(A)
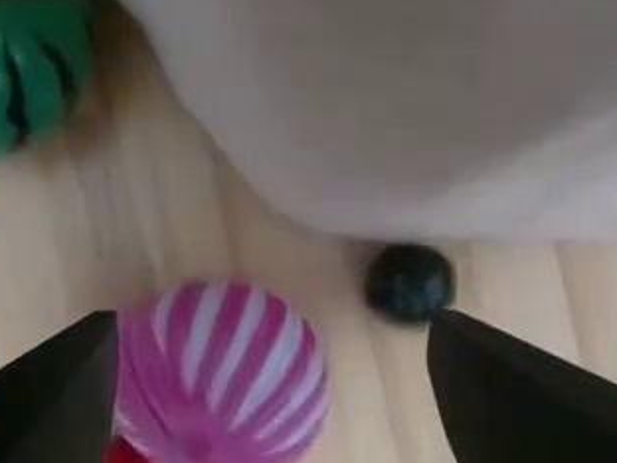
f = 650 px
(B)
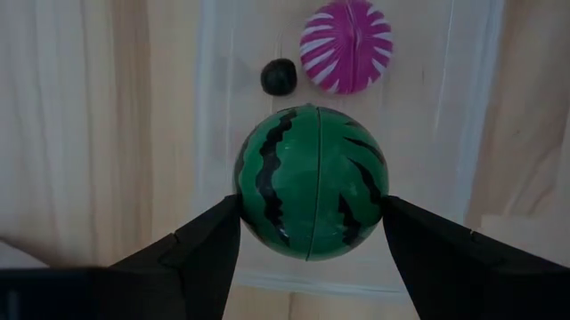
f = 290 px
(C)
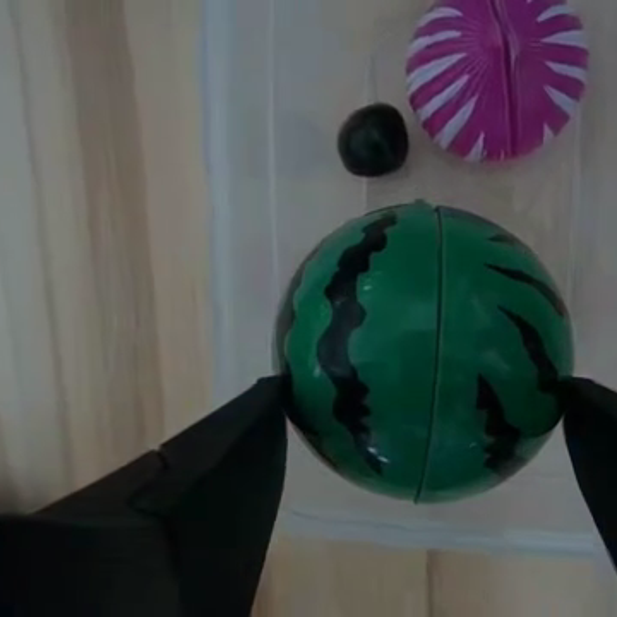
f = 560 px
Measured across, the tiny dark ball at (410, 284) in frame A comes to 1in.
